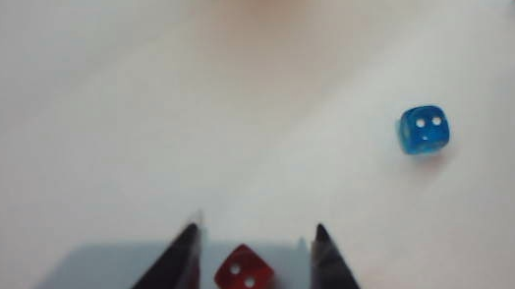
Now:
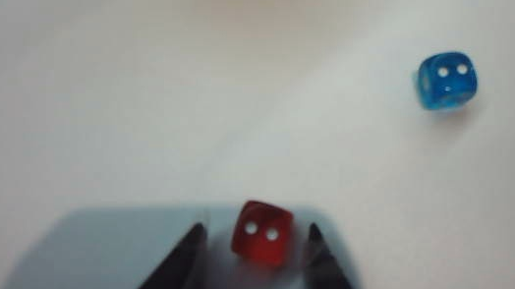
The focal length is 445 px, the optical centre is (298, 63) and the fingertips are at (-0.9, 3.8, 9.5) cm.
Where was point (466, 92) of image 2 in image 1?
[440, 141]
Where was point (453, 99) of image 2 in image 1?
[429, 146]
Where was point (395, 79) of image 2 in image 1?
[380, 126]
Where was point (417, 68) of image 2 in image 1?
[399, 117]
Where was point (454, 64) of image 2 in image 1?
[430, 116]
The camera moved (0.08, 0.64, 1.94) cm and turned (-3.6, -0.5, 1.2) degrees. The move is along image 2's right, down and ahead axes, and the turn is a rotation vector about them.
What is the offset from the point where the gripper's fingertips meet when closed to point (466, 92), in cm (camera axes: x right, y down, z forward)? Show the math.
Match in image 1: (440, 141)
Lens distortion: small
Without the rotation = (440, 141) rotated by (3.6, 0.5, -1.2) degrees = (444, 110)
Parallax in x = 444 - 466 = -22 px
Pixels from centre = 444 - 298 = 146 px
Depth = (focal length * move right - pixels from centre * move ahead) / parallax = (445 * 0.08 - 146 * 1.94) / (-22) = (35.6 - 283.24) / (-22) = -247.64 / (-22) = 11.3 cm
Right of the camera = (x - centre x) * depth / focal length = (466 - 298) * 11.3 / 445 = 4.3 cm
Down from the camera = (y - centre y) * depth / focal length = (92 - 63) * 11.3 / 445 = 0.7 cm
Offset = (right, down, depth) - fingertips = (4.3, 0.7, 11.3) - (-0.9, 3.8, 9.5) = (5.2, -3.1, 1.8) cm
If I closed now, would that point be between the fingertips? no
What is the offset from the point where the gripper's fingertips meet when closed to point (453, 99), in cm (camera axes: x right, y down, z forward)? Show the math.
Match in image 1: (429, 146)
Lens distortion: small
Without the rotation = (429, 146) rotated by (3.6, 0.5, -1.2) degrees = (433, 115)
Parallax in x = 433 - 453 = -20 px
Pixels from centre = 433 - 298 = 135 px
Depth = (focal length * move right - pixels from centre * move ahead) / parallax = (445 * 0.08 - 135 * 1.94) / (-20) = (35.6 - 261.9) / (-20) = -226.3 / (-20) = 11.3 cm
Right of the camera = (x - centre x) * depth / focal length = (453 - 298) * 11.3 / 445 = 3.9 cm
Down from the camera = (y - centre y) * depth / focal length = (99 - 63) * 11.3 / 445 = 0.9 cm
Offset = (right, down, depth) - fingertips = (3.9, 0.9, 11.3) - (-0.9, 3.8, 9.5) = (4.8, -2.9, 1.8) cm
If I closed now, would that point be between the fingertips? no
